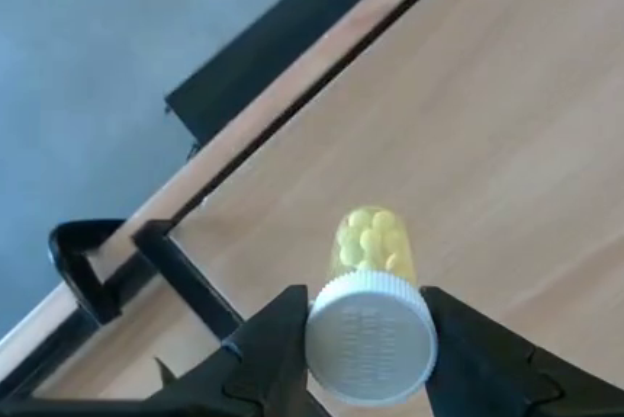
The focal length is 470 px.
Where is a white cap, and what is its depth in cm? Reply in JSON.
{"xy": [372, 337], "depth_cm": 8.9}
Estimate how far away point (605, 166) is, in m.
0.206
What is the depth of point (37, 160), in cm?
121.6
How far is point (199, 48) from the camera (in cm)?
118.1
